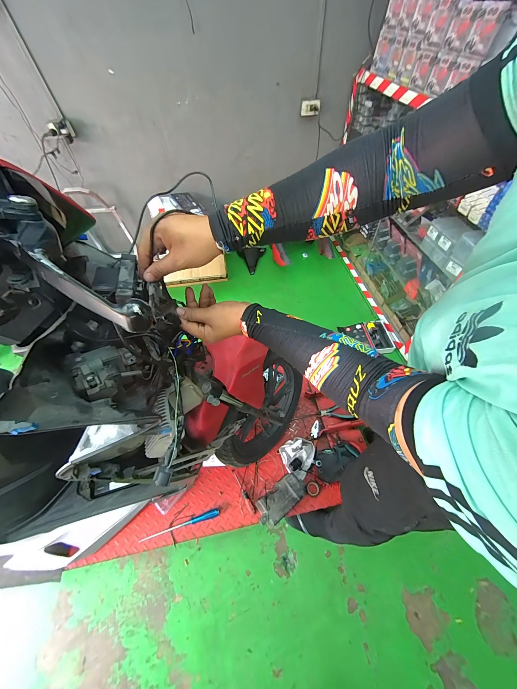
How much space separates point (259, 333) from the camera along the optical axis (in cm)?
39.9

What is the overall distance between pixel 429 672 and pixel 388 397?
4.247ft

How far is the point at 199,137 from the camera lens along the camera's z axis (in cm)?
165.6

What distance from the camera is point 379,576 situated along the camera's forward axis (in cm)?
95.3

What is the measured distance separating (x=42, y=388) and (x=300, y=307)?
5.861 feet

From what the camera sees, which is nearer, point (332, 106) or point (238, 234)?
point (238, 234)

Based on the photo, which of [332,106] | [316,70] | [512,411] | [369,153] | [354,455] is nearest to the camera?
[512,411]

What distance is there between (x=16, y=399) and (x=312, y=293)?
1891mm

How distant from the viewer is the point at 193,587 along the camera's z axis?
3.145ft

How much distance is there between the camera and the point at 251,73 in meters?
1.428

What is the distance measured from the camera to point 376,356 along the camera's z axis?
0.330 meters

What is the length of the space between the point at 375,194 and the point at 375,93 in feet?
5.720

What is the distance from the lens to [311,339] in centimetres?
35.9

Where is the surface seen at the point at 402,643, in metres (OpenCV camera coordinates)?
(0.520, 1.072, 0.866)

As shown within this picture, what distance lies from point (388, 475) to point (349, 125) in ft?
6.821

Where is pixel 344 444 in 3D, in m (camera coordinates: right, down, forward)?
(0.374, 0.434, 1.050)

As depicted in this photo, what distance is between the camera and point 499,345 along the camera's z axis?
0.504 feet

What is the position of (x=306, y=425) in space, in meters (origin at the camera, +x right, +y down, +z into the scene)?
(0.224, 0.377, 1.127)

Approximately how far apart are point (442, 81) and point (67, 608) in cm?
252.2

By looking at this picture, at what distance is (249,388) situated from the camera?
655mm

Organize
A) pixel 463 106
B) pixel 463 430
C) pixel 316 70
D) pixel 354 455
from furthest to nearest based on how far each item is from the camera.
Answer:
pixel 316 70 → pixel 354 455 → pixel 463 106 → pixel 463 430

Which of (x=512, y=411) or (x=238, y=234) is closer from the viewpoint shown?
(x=512, y=411)
